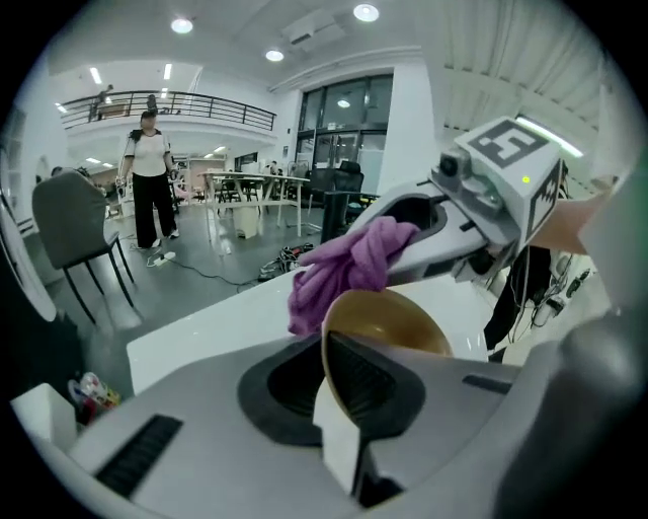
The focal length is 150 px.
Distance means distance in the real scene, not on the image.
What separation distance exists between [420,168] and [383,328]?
3819mm

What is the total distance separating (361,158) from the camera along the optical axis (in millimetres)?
3682

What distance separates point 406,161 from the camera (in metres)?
2.811

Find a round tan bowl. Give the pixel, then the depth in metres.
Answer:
(390, 323), 0.137 metres

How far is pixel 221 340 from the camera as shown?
15.4 centimetres

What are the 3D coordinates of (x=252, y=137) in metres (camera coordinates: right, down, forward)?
(-2.367, -3.941, 3.999)

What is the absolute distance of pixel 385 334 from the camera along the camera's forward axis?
0.450 feet

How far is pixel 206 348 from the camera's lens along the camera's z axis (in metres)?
0.139

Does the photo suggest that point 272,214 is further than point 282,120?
No

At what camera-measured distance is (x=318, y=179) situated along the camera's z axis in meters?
1.943

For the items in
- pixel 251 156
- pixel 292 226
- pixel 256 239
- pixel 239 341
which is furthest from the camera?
pixel 251 156

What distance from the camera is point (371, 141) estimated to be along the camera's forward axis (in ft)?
11.156

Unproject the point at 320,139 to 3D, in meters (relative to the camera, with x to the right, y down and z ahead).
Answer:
(-0.119, -3.680, 4.093)

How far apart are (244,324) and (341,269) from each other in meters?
0.163

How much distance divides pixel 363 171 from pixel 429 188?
14.377 feet

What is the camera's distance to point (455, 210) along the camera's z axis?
3.74 inches

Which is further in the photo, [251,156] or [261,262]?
[251,156]

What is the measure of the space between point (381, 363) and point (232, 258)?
1.388 meters
